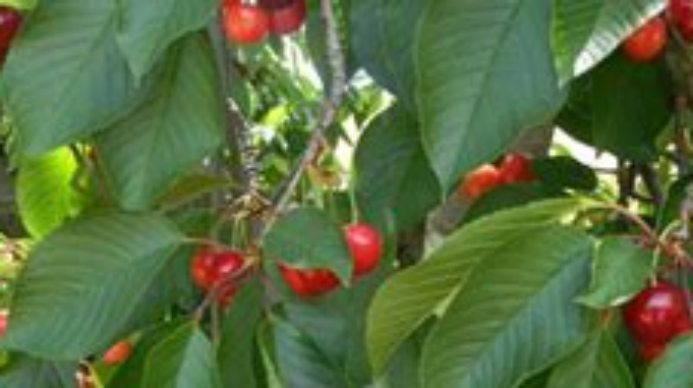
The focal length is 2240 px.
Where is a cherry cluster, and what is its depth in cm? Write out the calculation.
Location: (300, 282)
Edges: (193, 279), (380, 255)
Size in pixels = sqrt((380 - 193)^2 + (279 - 255)^2) = 189 px
Physical size: about 7.0 cm
Distance = focal length * physical size / size in pixels = 2240 * 7.0 / 189 = 83.0 cm
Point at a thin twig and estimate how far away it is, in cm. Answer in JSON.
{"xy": [215, 25], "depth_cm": 93.4}
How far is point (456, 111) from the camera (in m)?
0.83
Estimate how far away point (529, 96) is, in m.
0.84
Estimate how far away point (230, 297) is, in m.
0.85
